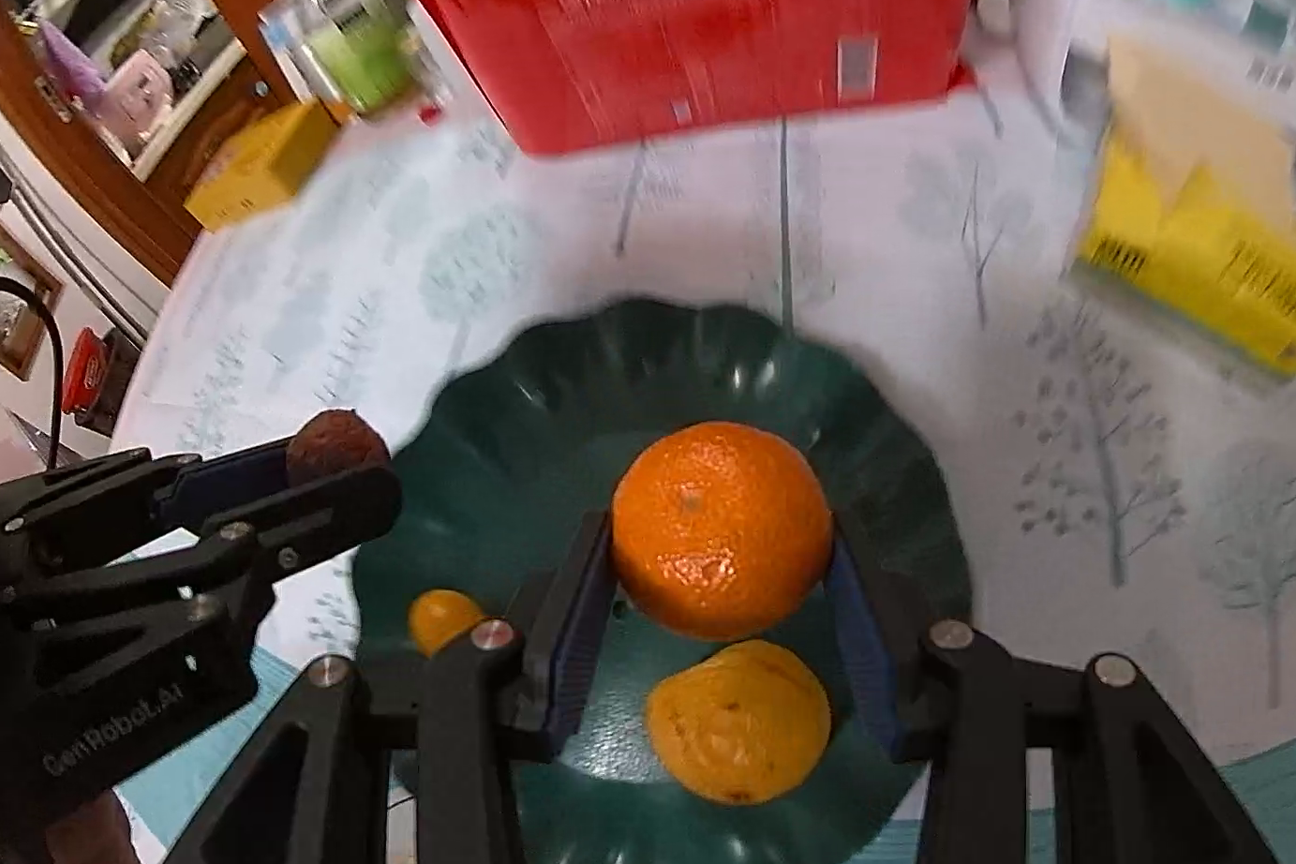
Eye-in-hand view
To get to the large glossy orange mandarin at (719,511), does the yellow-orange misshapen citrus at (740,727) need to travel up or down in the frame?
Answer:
up
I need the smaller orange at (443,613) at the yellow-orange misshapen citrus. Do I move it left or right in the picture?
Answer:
right
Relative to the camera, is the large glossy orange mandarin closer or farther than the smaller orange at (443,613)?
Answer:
closer
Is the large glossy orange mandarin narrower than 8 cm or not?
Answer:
yes
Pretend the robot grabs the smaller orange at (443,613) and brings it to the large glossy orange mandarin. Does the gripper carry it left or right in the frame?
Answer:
right
